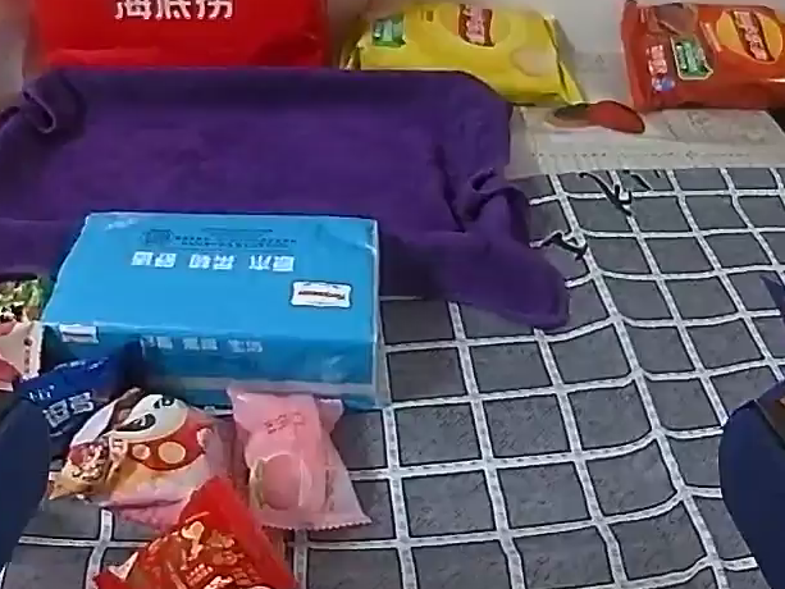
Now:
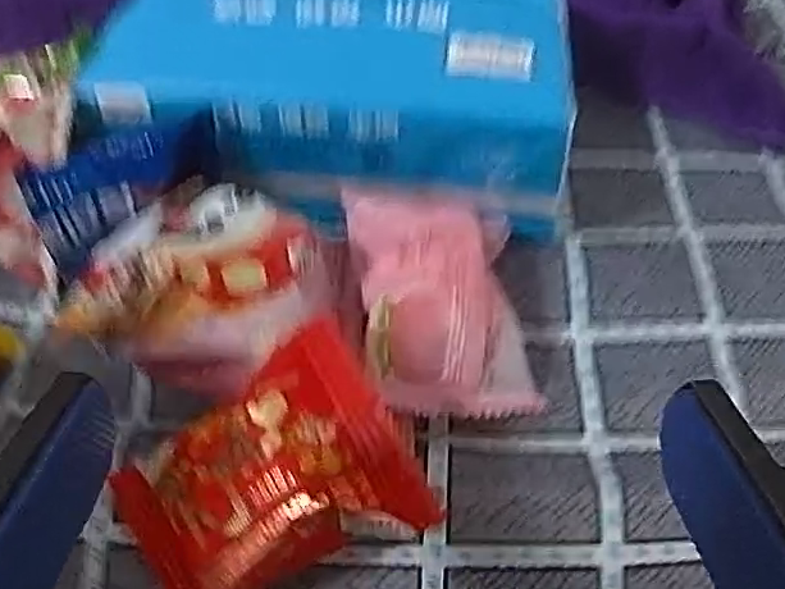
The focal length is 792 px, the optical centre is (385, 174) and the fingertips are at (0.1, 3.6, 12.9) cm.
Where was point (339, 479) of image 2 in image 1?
[237, 568]
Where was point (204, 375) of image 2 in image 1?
[148, 511]
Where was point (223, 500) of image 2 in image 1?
[171, 584]
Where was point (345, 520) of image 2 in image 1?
out of view
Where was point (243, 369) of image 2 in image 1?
[174, 507]
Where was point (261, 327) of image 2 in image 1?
[184, 482]
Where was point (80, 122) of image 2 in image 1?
[48, 345]
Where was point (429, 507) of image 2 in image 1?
[294, 584]
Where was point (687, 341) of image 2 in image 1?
[468, 472]
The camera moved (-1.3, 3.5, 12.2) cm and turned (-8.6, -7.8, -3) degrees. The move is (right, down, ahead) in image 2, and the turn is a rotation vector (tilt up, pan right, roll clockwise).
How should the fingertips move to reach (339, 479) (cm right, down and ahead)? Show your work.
In image 1: (237, 568)
Lens distortion: too large to triangulate
Estimated depth ≈ 15.4 cm
Right of the camera ≈ -0.9 cm
Down from the camera ≈ 6.3 cm
From the fingertips = (right, down, depth) - fingertips = (-0.9, 6.3, 15.4) - (0.1, 3.6, 12.9) = (-1.0, 2.7, 2.5) cm
Between the fingers? no
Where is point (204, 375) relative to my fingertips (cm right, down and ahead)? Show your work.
In image 1: (148, 511)
Lens distortion: too large to triangulate
Estimated depth ≈ 18.7 cm
Right of the camera ≈ -4.5 cm
Down from the camera ≈ 5.0 cm
From the fingertips = (right, down, depth) - fingertips = (-4.5, 5.0, 18.7) - (0.1, 3.6, 12.9) = (-4.6, 1.4, 5.8) cm
Between the fingers? no
